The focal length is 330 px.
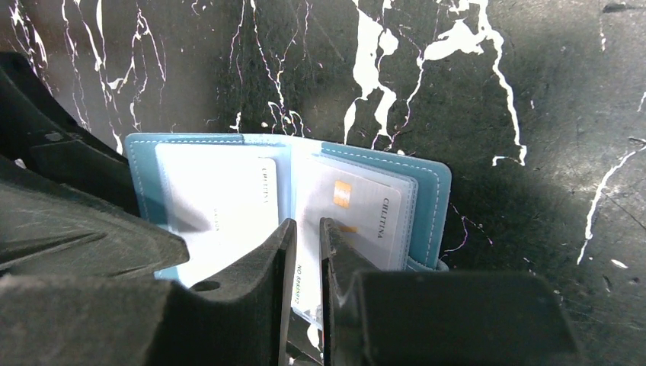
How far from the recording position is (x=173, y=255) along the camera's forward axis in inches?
5.78

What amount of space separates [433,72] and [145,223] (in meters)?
0.133

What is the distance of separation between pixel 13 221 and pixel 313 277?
12.6 cm

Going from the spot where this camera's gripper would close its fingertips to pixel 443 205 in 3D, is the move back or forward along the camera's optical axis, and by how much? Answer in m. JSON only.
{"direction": "back", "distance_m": 0.022}

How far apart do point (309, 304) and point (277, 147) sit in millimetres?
86

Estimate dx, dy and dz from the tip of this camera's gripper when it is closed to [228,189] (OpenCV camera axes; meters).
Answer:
(-0.040, -0.016, 0.018)

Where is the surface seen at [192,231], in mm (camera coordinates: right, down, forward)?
(-73, 25, 183)

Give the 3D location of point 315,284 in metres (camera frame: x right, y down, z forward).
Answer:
(-0.004, 0.050, 0.170)

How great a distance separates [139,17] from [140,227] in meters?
0.133

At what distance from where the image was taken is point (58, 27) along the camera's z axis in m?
0.246

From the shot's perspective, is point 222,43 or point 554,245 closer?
point 554,245

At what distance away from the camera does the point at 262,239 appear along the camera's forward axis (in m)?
0.174

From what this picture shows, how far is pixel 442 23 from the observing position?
11.1cm

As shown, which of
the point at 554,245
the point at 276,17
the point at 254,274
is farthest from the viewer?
the point at 276,17

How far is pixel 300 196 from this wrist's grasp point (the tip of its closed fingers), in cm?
1.7

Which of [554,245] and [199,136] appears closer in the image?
[554,245]

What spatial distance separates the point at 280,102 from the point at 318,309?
0.108 metres

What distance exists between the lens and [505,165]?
115mm

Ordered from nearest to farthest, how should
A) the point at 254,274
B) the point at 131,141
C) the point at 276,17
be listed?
the point at 254,274, the point at 276,17, the point at 131,141

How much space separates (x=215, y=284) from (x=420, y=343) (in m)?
0.057

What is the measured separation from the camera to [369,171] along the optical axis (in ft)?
0.434

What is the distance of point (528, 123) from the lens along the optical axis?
10.7 cm

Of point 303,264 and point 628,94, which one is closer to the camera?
point 628,94

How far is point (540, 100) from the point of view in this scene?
10.3 cm

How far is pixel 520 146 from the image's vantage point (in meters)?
0.110

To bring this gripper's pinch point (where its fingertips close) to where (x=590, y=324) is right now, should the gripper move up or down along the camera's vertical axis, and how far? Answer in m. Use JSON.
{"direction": "down", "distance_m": 0.031}

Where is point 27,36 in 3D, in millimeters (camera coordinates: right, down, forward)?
(-252, -128, 279)
